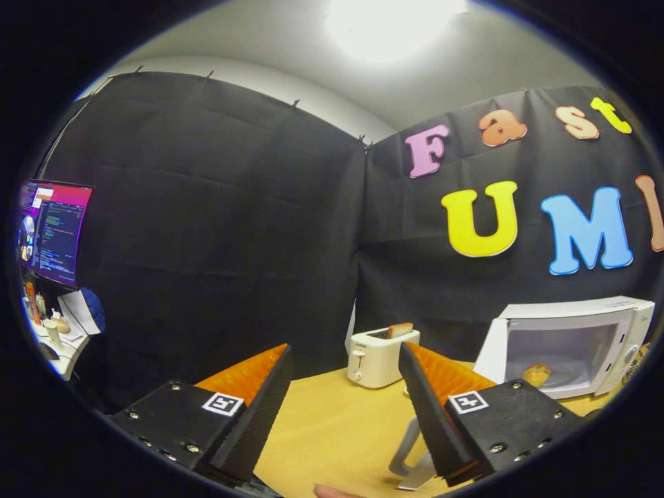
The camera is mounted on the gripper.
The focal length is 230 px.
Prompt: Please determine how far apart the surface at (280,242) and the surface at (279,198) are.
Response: 8.0 inches.

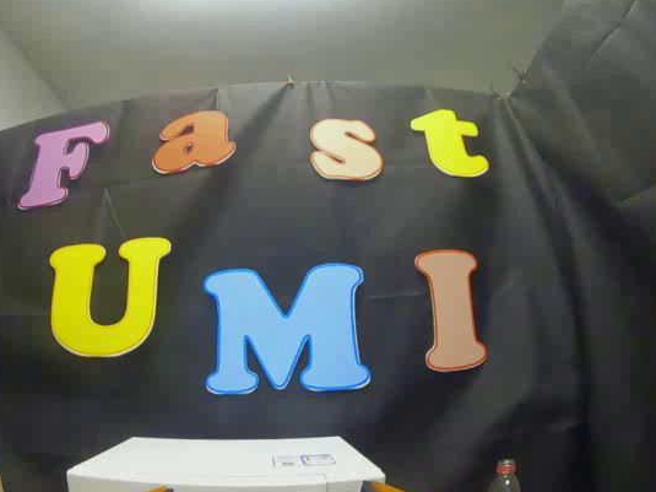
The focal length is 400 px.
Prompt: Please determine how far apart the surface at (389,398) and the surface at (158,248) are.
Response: 25.0 inches.

